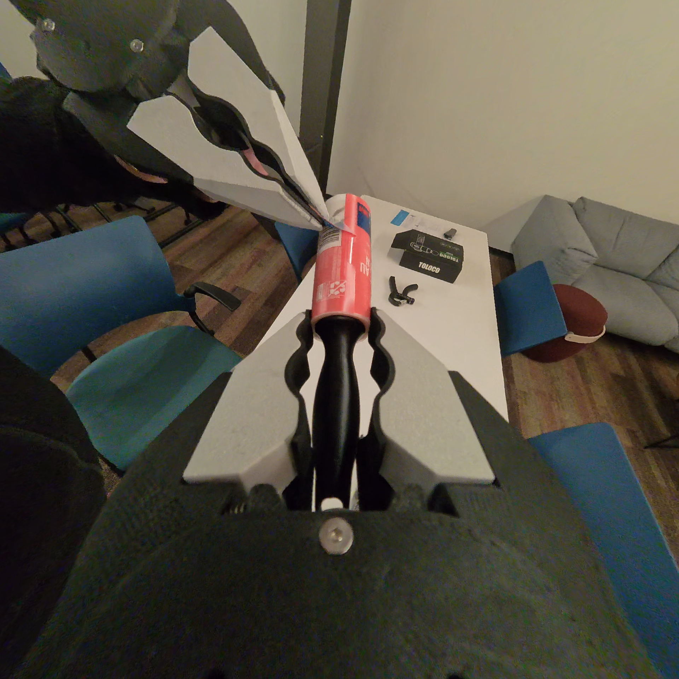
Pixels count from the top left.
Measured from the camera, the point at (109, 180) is 0.8 ft away.
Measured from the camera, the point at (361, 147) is 8.9 ft away.
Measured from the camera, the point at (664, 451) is 5.7 ft away.
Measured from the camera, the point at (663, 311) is 6.8 ft away.
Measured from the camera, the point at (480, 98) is 7.2 ft away.
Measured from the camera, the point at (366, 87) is 7.8 ft away.
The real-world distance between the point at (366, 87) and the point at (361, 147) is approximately 1.4 ft.
